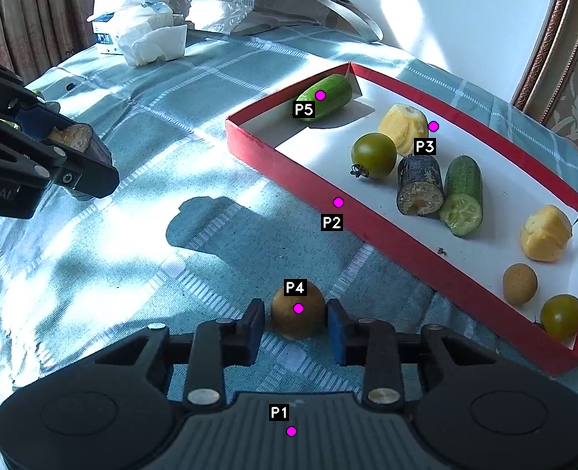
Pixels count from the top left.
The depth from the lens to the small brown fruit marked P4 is 14.3 cm.
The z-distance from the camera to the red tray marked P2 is 18.9 cm.
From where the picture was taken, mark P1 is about 4.8 cm away.
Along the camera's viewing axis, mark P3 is 28.1 cm out.
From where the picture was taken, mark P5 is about 25.6 cm away.
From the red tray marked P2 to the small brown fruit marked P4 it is 7.6 cm.
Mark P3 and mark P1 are 31.5 cm apart.
